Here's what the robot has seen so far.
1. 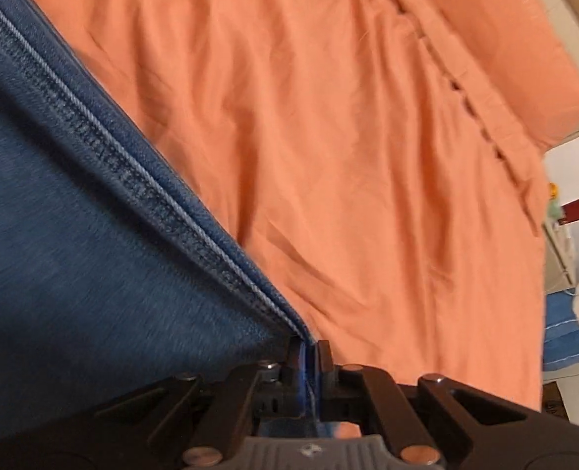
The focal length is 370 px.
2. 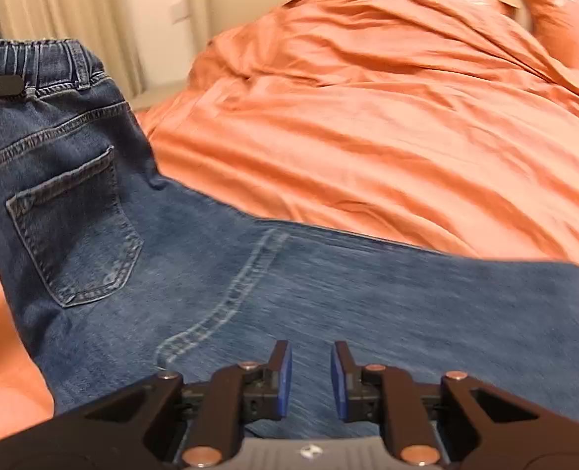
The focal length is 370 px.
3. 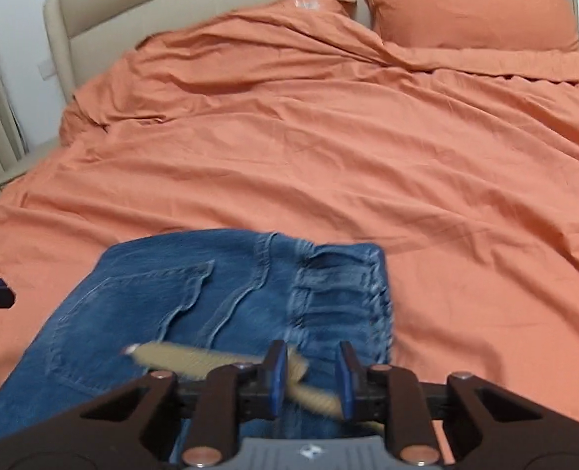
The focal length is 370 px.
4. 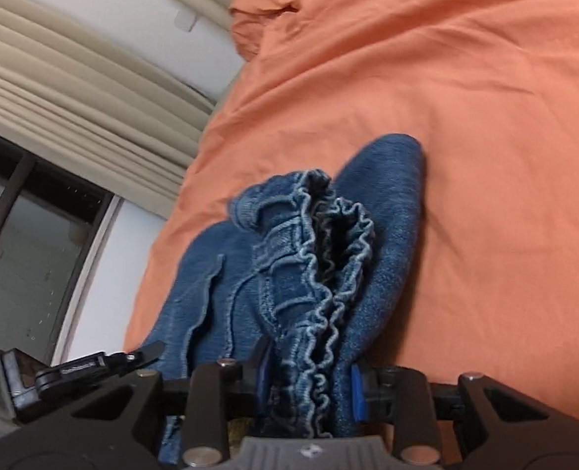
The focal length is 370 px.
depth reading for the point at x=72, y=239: 1.58 meters
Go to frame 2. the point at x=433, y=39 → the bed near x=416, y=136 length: 0.41 meters
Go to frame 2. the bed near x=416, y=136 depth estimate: 0.50 meters
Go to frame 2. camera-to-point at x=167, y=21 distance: 1.50 meters
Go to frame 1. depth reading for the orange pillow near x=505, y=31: 0.67 meters
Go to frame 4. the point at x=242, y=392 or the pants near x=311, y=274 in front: the point at x=242, y=392
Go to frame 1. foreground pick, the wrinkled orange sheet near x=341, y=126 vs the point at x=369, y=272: the point at x=369, y=272
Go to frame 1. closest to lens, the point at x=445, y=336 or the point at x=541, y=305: the point at x=445, y=336
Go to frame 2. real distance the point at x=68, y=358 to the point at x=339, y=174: 0.35 meters
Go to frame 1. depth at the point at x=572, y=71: 0.72 meters
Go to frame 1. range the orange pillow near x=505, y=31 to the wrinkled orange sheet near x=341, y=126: 0.66 meters
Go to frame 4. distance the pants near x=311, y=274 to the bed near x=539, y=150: 0.11 meters
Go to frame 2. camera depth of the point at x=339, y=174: 0.43 meters
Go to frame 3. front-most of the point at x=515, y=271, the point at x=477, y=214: the point at x=515, y=271
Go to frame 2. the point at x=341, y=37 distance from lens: 0.80 meters
